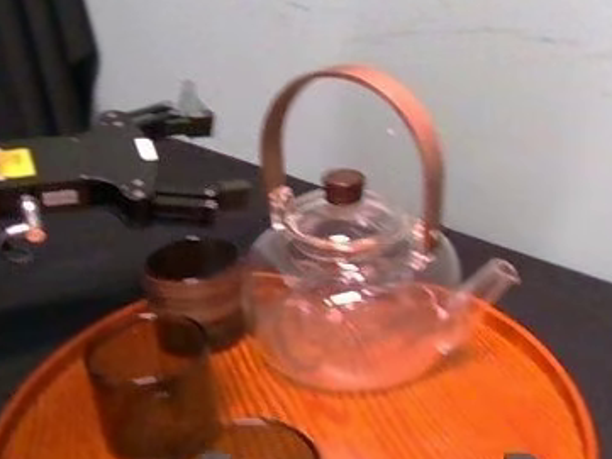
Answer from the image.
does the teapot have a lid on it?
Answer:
Yes, with a brown knob
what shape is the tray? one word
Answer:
Round
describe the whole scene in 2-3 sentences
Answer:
A clear glass teapot with a tall arched handle sits on an orange wooden tray, with some dark see-through cups beside it. The tray is on a black surface in front of a pale wall. A black robotic arm or gripper reaches in from the left.
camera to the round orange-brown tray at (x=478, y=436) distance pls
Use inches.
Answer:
14.4 inches.
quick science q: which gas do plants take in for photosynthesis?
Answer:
Carbon dioxide
